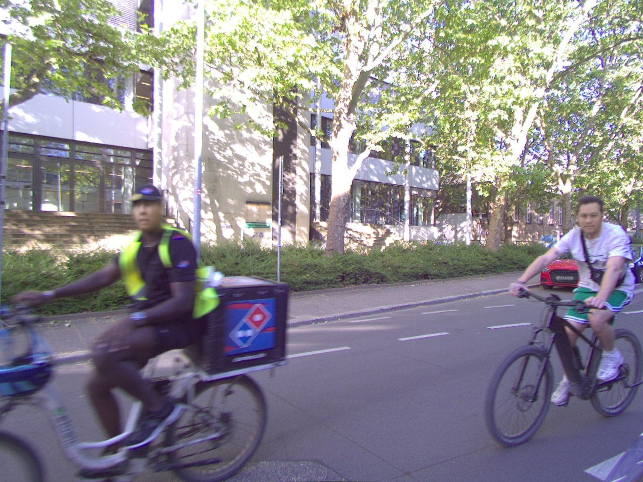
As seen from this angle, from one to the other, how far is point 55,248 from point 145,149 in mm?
8966

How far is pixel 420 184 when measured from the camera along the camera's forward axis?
107 feet

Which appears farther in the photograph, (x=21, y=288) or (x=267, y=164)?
(x=267, y=164)

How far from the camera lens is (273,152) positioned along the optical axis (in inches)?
734

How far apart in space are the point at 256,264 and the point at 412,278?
210 inches

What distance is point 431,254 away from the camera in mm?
14766

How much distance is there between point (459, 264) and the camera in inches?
565

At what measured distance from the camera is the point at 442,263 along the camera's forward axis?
14.1 meters

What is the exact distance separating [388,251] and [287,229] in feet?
21.2

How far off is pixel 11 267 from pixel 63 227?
284 inches

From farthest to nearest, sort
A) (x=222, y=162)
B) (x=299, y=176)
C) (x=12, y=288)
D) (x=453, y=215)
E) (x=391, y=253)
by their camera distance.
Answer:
(x=453, y=215)
(x=299, y=176)
(x=222, y=162)
(x=391, y=253)
(x=12, y=288)

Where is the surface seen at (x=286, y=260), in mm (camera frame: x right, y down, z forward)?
(-890, 496, 10489)

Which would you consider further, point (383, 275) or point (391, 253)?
point (391, 253)

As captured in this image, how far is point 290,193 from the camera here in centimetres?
1925

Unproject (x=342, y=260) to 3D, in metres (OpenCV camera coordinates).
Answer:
(0.61, 0.52, 11.11)

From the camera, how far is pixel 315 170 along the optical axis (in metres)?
21.5

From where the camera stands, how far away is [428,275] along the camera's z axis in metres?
13.4

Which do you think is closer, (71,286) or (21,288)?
(71,286)

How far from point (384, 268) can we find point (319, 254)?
2274 mm

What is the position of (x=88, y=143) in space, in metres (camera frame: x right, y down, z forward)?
(-10.59, -4.28, 18.48)

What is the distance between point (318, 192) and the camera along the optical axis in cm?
2144

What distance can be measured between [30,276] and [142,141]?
1428 centimetres

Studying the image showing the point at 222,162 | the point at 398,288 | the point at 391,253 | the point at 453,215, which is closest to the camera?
the point at 398,288
